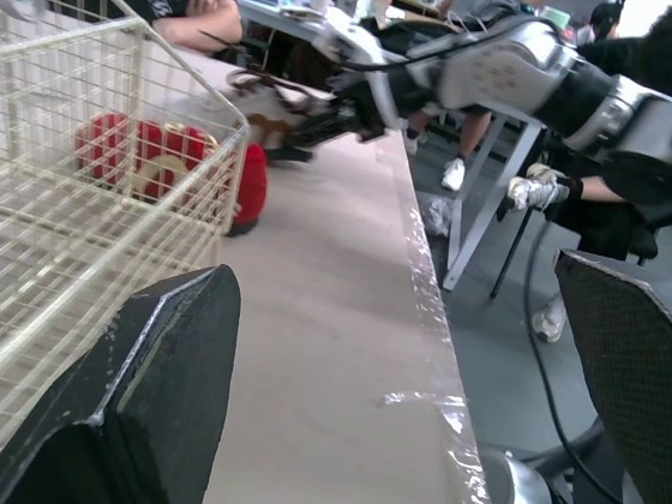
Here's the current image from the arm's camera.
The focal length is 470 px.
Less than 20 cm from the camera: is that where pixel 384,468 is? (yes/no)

No

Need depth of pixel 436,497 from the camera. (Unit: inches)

Looks like 9.1 in.

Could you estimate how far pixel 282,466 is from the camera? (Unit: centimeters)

About 22.5 cm.

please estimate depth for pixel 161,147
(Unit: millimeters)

337 mm, roughly.

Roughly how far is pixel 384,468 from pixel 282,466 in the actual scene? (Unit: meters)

Around 0.051 m, point to point.

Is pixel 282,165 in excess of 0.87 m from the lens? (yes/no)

No

